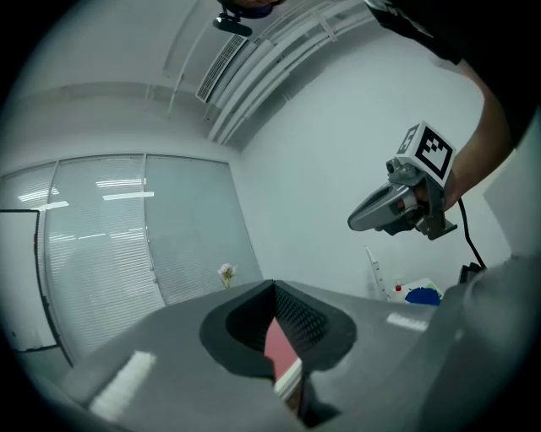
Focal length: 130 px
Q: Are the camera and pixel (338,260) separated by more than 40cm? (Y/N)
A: Y
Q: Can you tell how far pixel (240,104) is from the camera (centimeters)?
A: 124.9
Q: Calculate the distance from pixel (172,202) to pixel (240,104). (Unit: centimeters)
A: 138.8
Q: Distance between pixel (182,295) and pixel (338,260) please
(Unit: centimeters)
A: 139.2
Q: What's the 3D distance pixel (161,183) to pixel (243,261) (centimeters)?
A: 121.0
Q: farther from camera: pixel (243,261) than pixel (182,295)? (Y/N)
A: Y
